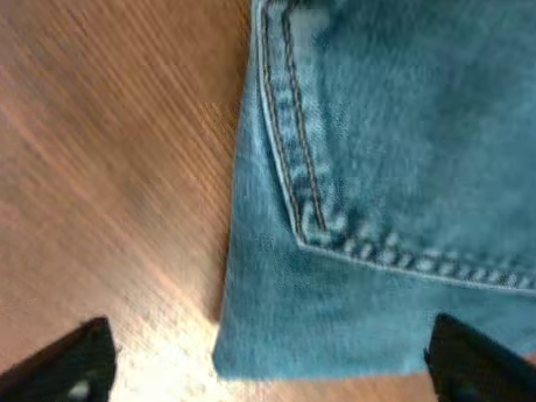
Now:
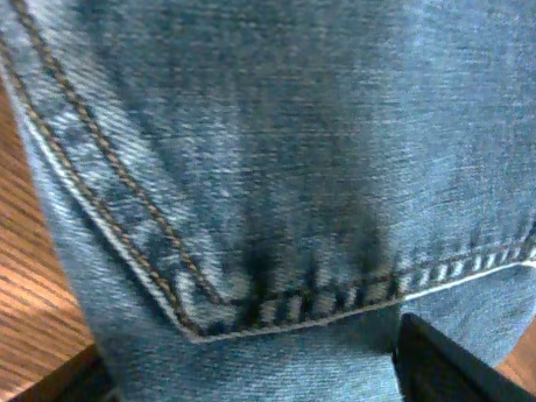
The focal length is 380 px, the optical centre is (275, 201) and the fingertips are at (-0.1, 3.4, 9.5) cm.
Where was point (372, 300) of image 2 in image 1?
[418, 268]
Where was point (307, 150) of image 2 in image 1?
[415, 156]
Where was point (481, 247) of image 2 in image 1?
[520, 269]
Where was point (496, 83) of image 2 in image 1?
out of view
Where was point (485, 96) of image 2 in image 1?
out of view
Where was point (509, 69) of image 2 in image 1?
out of view
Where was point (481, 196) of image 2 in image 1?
out of view
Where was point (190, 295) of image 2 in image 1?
[309, 216]
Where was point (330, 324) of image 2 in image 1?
[383, 271]
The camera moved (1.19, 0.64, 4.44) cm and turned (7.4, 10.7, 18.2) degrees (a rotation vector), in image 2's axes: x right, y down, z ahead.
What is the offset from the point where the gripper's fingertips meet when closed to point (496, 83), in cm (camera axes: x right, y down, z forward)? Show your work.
Same point in image 1: out of view, so can't triangulate
Depth ≈ 10.3 cm
Right of the camera = (x - centre x) * depth / focal length = (496 - 275) * 10.3 / 380 = 6.0 cm
Down from the camera = (y - centre y) * depth / focal length = (83 - 201) * 10.3 / 380 = -3.2 cm
Offset = (right, down, depth) - fingertips = (6.0, -3.2, 10.3) - (-0.1, 3.4, 9.5) = (6.1, -6.6, 0.8) cm
Would the fingertips close on that exact spot? no
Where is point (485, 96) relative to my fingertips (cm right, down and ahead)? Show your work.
Same point in image 1: out of view, so can't triangulate
Depth ≈ 10.2 cm
Right of the camera = (x - centre x) * depth / focal length = (485 - 275) * 10.2 / 380 = 5.6 cm
Down from the camera = (y - centre y) * depth / focal length = (96 - 201) * 10.2 / 380 = -2.8 cm
Offset = (right, down, depth) - fingertips = (5.6, -2.8, 10.2) - (-0.1, 3.4, 9.5) = (5.7, -6.2, 0.7) cm
Would the fingertips close on that exact spot? no
